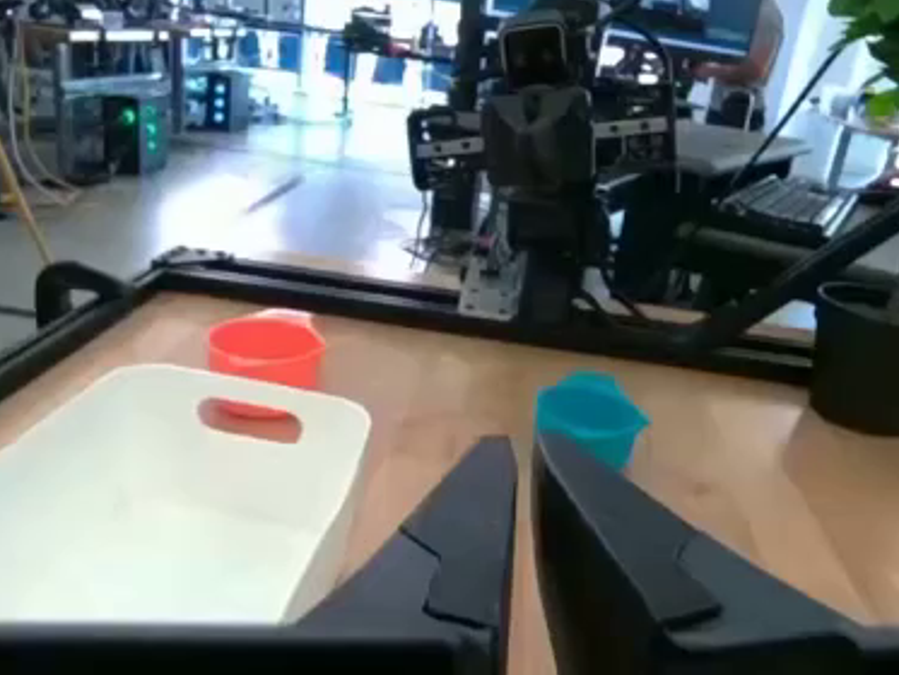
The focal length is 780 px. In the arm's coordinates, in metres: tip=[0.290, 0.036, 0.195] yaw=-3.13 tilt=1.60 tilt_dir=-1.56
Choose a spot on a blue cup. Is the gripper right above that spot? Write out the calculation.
Blue cup: at (589, 411)
Going straight down, the gripper lands: below the image
Offset right in the image ~ 0.102 m
Offset up in the image ~ 0.394 m
Image right, in the arm's axes = (cos(yaw), sin(yaw)) = (cos(-3.13), sin(-3.13)) = (-1.000, -0.012)
Image up, in the arm's axes = (-sin(yaw), cos(yaw)) = (0.012, -1.000)
Move = offset right * image right + offset up * image up = 0.102 * (-1.000, -0.012) + 0.394 * (0.012, -1.000) = (-0.097, -0.395) m
Target = tip + move = (0.290, 0.036) + (-0.097, -0.395) = (0.193, -0.359) m
Distance to move = sqrt((-0.097)**2 + (-0.395)**2) = 0.407 m
Lined up (within 0.02 m)? 0.407 >= 0.02, so no
